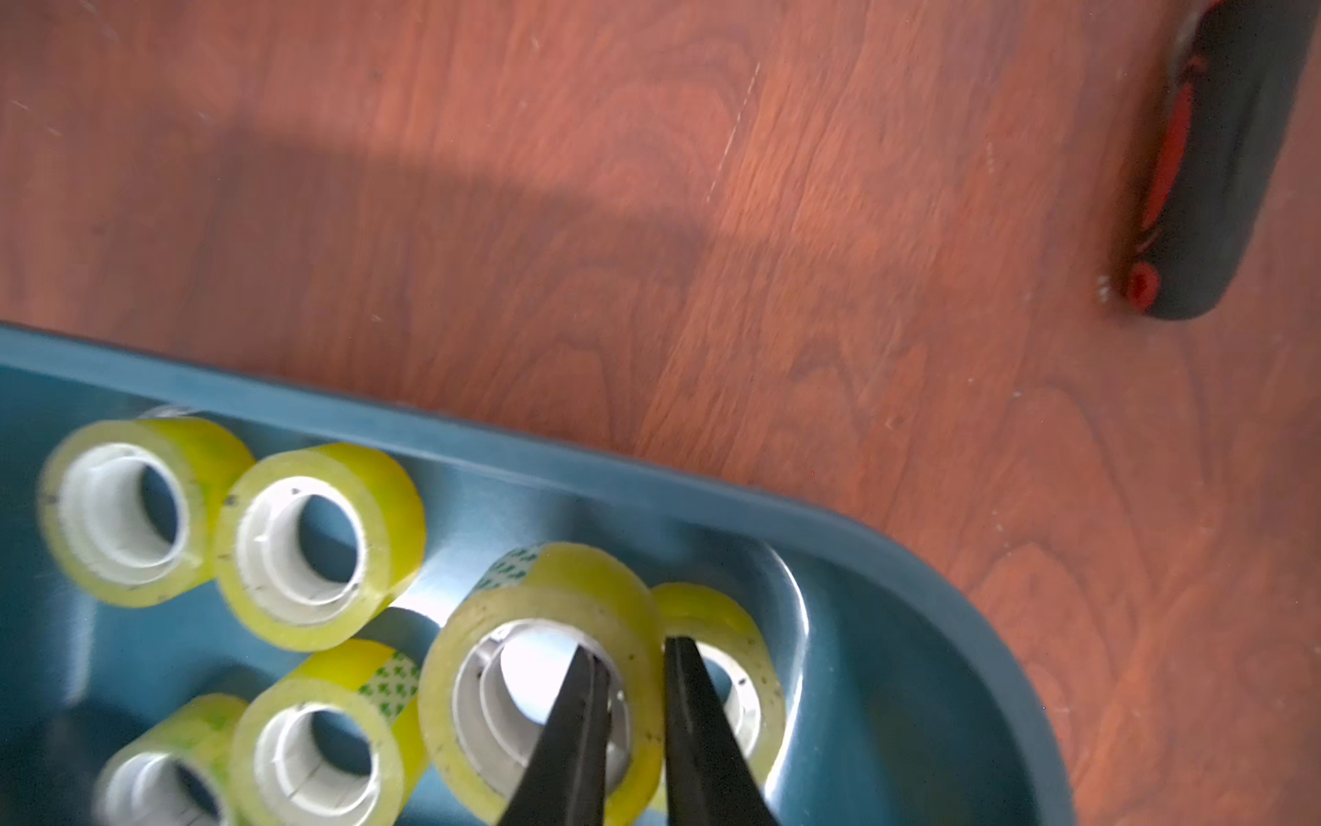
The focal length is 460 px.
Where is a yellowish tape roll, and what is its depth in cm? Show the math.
Pixel: (131, 566)
Endpoints: (100, 600), (164, 418)
Size in pixels = √((164 - 100)² + (600 - 418)²) = 193 px
Physical size ≈ 4.8 cm
Depth = focal length × physical size / size in pixels = 460 × 4.8 / 193 = 11.4 cm
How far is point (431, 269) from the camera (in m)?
0.130
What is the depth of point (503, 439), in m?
0.065
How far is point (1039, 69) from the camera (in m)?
0.118
